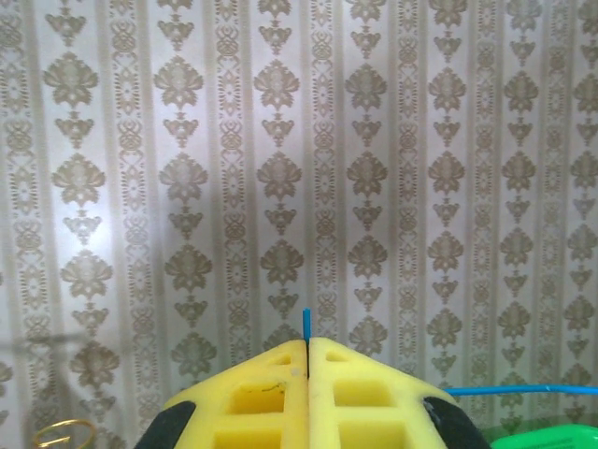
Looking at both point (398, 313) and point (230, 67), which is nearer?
point (230, 67)

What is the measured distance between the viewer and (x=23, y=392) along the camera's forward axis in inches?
20.34

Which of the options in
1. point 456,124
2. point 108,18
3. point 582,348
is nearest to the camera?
point 108,18

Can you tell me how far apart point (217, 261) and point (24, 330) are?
0.929ft

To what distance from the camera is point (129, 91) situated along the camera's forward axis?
50.7 centimetres

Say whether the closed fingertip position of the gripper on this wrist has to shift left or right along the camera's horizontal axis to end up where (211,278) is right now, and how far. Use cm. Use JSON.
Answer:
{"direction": "left", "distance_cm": 13.9}

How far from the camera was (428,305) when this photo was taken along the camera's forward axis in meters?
0.626

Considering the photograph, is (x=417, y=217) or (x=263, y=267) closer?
(x=263, y=267)

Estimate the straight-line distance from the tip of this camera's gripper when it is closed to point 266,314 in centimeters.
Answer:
49.6

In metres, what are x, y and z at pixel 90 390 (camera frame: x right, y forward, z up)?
(-0.314, 0.534, -0.245)

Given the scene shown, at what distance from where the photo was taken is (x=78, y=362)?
527 mm

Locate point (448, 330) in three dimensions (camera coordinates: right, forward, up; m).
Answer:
(0.259, 0.638, -0.186)

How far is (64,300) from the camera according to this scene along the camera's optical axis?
516 mm

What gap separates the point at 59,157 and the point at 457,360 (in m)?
0.714

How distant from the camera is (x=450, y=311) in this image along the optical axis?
635 mm

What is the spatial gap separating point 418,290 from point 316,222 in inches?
8.46

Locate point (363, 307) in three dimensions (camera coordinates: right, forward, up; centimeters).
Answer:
(10.1, 60.4, -13.6)

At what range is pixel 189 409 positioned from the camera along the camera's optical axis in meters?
0.062

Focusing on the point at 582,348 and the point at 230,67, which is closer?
the point at 230,67

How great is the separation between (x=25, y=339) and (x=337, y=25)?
0.647 metres

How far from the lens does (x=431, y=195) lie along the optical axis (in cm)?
60.8

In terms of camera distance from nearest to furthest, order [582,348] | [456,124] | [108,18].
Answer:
[108,18] → [456,124] → [582,348]

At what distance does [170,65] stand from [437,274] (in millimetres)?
535

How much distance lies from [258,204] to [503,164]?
42.9cm

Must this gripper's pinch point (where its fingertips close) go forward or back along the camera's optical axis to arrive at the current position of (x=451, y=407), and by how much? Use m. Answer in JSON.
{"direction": "back", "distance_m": 0.034}

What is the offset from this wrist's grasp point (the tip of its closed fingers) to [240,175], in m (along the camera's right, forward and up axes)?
(-0.094, 0.453, 0.109)

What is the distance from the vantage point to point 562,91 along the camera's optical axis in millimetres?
637
